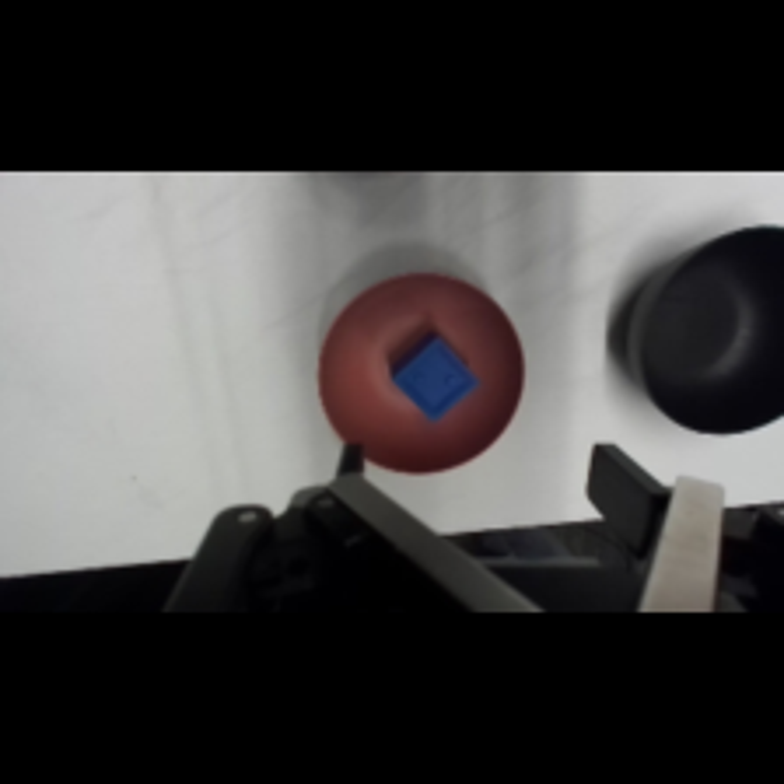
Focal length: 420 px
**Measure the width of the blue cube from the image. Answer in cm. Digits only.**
5.3

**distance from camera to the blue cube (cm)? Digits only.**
38.0

